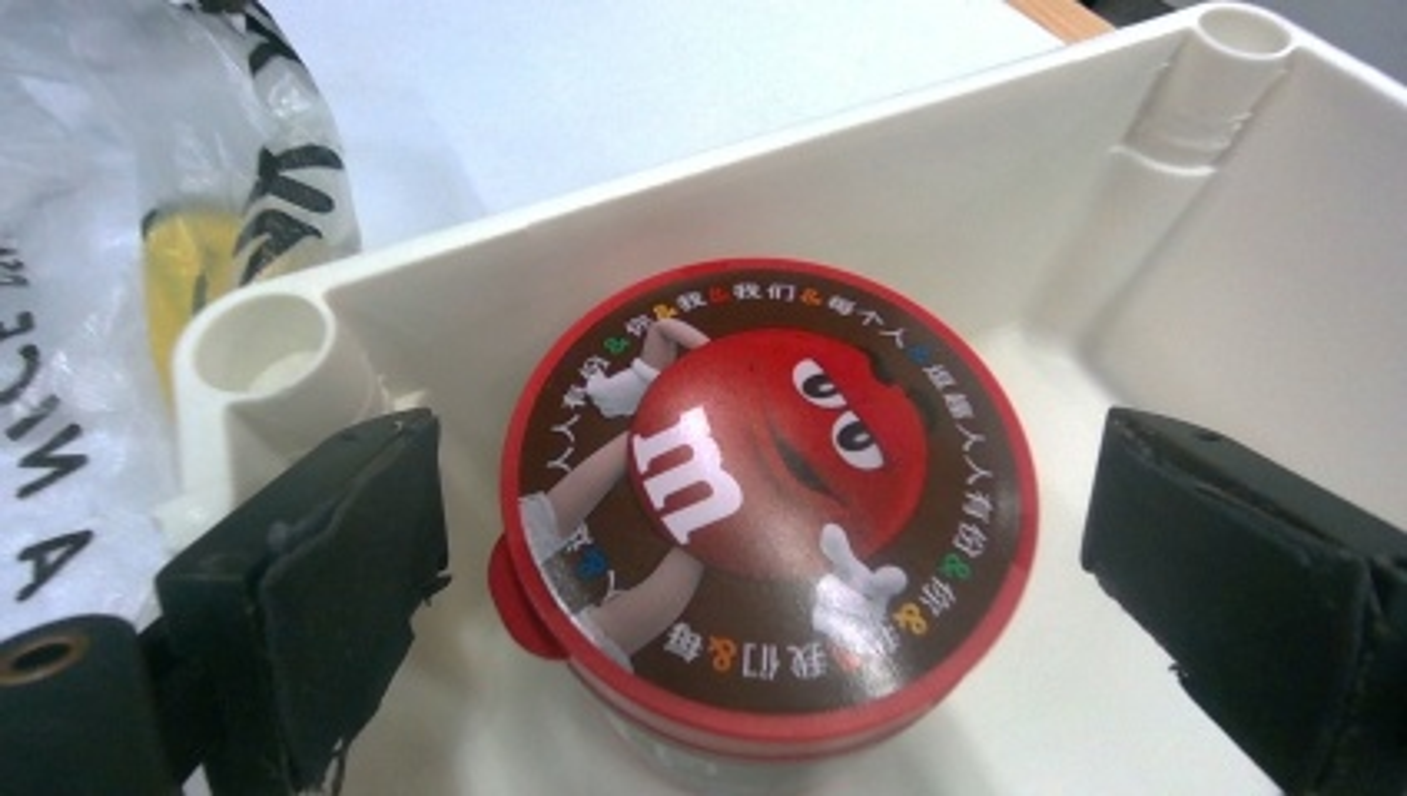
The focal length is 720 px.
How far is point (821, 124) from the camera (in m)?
0.114
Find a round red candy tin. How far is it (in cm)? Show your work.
Pixel: (764, 552)
Endpoints: (550, 356), (977, 654)
Size in the image = √((977 − 550)² + (654 − 356)²) = 521 px
True size ≈ 6.1 cm
Distance from the camera = focal length × true size ÷ size in the image = 720 × 6.1 ÷ 521 = 8.4 cm
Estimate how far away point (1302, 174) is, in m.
0.136
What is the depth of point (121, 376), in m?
0.175
